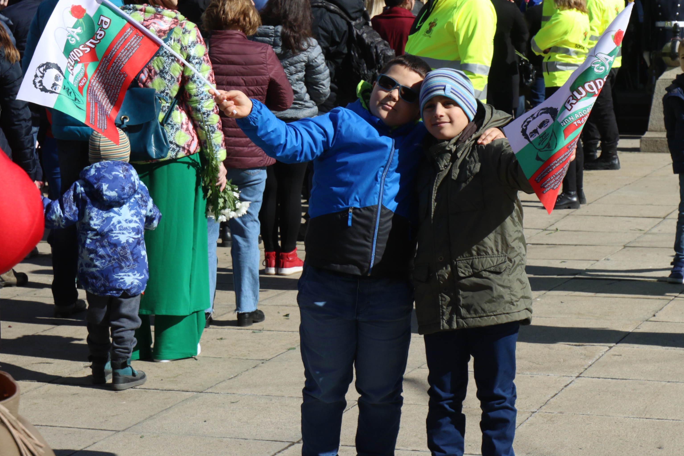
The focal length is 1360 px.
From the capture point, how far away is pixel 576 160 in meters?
11.7

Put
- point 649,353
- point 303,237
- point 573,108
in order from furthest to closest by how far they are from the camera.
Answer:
point 303,237 → point 649,353 → point 573,108

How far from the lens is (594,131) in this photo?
552 inches

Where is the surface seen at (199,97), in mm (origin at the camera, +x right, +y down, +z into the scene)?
(-676, -622, 6450)

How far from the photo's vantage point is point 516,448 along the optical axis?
5.24 m

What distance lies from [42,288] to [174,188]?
2.53 meters

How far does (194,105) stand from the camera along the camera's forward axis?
6459mm

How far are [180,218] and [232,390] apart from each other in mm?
928

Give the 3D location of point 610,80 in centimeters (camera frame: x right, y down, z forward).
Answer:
(295, -162, 1491)

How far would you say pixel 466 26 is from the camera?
7.53 meters

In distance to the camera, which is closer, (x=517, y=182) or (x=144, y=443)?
(x=517, y=182)

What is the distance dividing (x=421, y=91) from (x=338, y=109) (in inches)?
12.4

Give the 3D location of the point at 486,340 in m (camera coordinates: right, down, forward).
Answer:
(0.47, 0.37, 4.47)

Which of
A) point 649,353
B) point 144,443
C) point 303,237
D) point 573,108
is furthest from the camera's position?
point 303,237

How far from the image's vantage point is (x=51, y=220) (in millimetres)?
6284

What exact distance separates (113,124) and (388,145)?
37.5 inches

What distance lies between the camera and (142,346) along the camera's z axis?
682cm

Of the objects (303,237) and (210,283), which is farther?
(303,237)

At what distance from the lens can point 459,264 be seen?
438 centimetres

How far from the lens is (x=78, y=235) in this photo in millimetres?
6276

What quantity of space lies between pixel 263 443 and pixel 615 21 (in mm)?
2219

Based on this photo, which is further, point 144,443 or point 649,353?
point 649,353

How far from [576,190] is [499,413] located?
7594 millimetres
